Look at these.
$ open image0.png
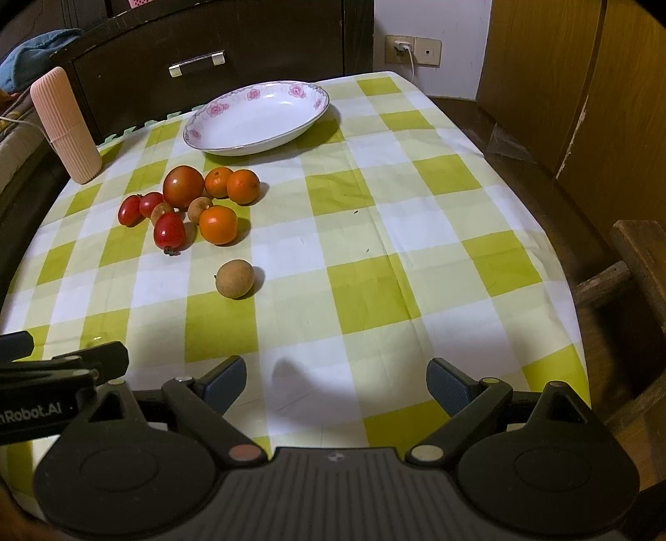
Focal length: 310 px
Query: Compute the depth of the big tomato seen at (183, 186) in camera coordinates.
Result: The depth is 25.5 centimeters.
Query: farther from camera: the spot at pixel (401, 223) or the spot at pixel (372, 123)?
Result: The spot at pixel (372, 123) sits farther back.
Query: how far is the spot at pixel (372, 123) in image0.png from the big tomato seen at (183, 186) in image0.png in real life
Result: approx 23.6 centimeters
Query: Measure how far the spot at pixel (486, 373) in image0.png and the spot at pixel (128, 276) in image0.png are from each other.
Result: Estimated: 30.0 centimeters.
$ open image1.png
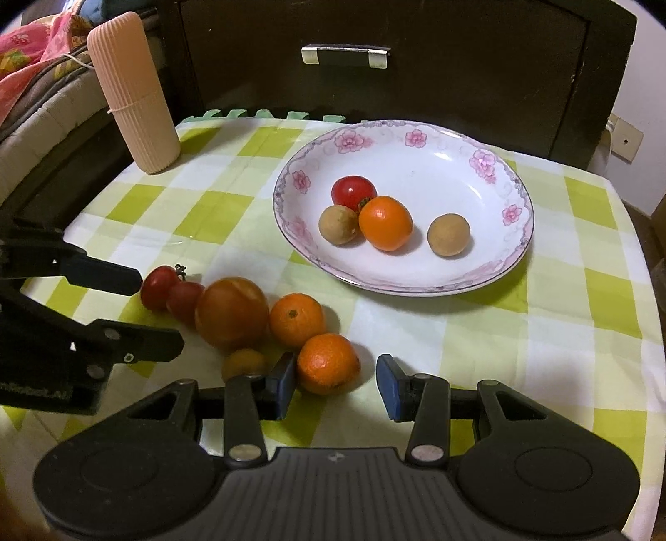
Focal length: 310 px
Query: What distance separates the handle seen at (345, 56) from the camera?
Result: About 24.1 centimeters.
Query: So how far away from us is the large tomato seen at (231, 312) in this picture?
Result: Its depth is about 15.6 centimeters.
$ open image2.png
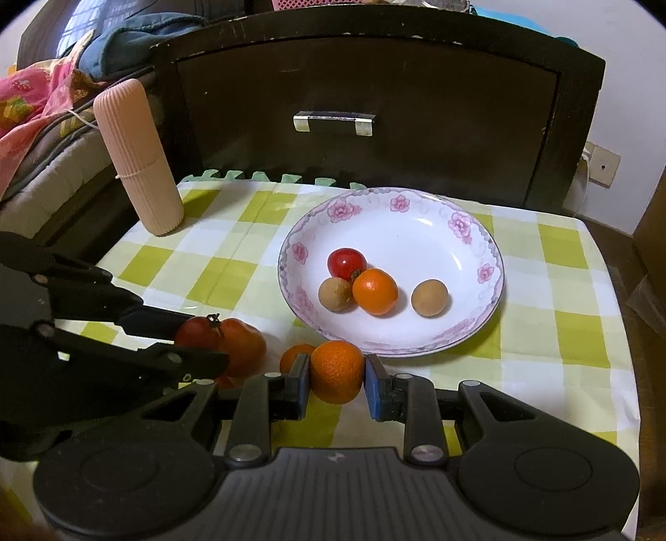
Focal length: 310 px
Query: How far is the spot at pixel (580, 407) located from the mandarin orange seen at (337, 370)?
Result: It's about 20.1 centimeters.
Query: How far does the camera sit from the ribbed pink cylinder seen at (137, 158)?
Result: The depth is 25.0 centimeters.
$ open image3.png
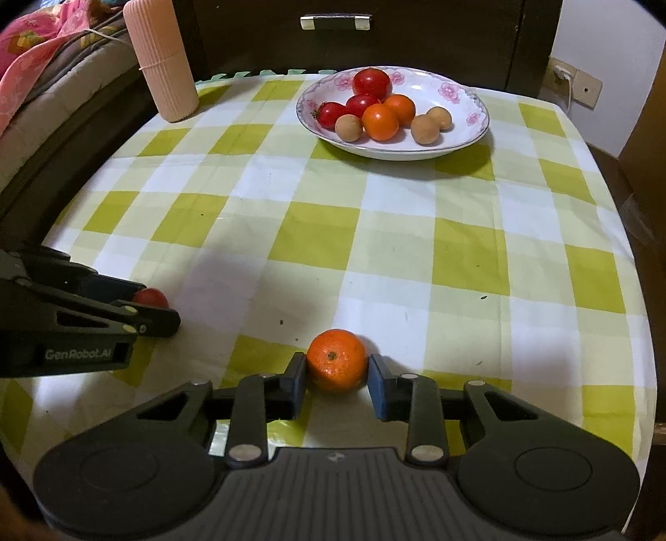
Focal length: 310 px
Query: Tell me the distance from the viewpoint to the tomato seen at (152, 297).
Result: Maybe 17.4 centimeters.
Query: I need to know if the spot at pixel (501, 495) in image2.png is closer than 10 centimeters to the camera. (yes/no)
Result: yes
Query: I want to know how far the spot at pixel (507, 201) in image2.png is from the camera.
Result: Roughly 30.9 centimeters.
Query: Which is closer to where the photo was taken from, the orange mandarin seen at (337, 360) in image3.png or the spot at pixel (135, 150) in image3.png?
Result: The orange mandarin seen at (337, 360) in image3.png is closest.
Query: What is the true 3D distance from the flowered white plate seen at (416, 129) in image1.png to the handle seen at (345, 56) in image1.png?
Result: Around 10.6 centimeters.
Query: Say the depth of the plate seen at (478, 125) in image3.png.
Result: Somewhere near 23.3 centimeters.
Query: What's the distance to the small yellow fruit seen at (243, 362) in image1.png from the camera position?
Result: 15.5 centimeters from the camera.
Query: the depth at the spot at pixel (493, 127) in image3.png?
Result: I'd estimate 27.4 centimeters.
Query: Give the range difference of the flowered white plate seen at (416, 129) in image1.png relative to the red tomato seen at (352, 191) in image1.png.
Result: The gap is 4.2 centimeters.
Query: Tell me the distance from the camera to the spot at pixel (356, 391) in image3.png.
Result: The camera is 16.4 centimeters from the spot at pixel (356, 391) in image3.png.
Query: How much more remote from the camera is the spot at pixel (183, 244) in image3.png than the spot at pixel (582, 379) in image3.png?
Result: Close to 7.5 centimeters.
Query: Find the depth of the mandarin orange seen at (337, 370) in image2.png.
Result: The mandarin orange seen at (337, 370) in image2.png sits about 12.9 centimeters away.
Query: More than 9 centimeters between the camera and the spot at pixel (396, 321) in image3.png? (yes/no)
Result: yes
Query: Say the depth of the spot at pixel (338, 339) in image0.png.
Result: I'd estimate 20.2 centimeters.
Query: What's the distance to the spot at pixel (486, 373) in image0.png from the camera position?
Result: Looks like 18.1 centimeters.
